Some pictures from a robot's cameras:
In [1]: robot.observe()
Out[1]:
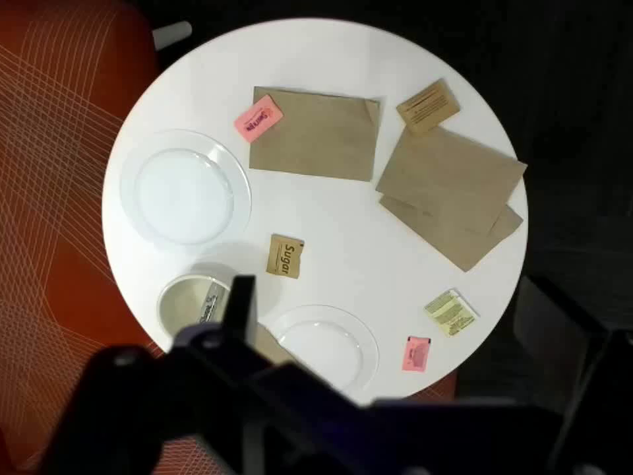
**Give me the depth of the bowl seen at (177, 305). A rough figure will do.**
Approximately 721 millimeters.

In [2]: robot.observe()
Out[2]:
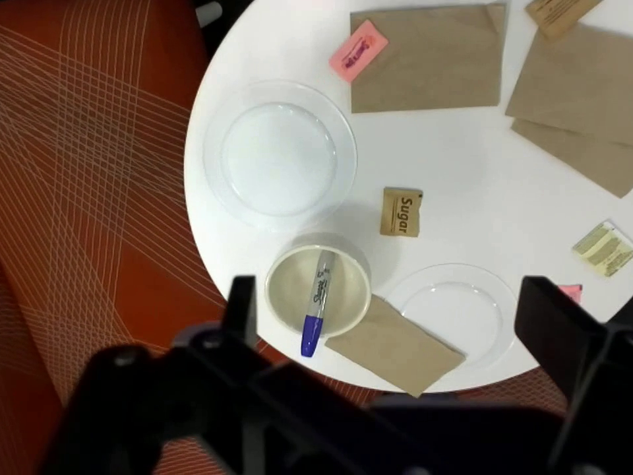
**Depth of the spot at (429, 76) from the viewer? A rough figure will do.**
The depth is 544 millimeters.

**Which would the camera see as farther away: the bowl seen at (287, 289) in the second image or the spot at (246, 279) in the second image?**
The bowl seen at (287, 289) in the second image sits farther back.

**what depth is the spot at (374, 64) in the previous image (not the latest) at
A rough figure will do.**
599 millimeters or so.

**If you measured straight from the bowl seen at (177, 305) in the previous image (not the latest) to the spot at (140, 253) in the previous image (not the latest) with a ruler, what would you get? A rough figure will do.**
95 millimeters or so.

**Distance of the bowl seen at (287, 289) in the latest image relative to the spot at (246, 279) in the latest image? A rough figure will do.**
That's roughly 492 millimeters.

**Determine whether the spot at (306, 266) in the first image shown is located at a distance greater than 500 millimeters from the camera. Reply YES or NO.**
YES.

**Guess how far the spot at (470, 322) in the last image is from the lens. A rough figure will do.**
The camera is 669 millimeters from the spot at (470, 322) in the last image.

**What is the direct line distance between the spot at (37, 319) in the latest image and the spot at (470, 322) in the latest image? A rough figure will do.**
Estimated: 855 millimeters.

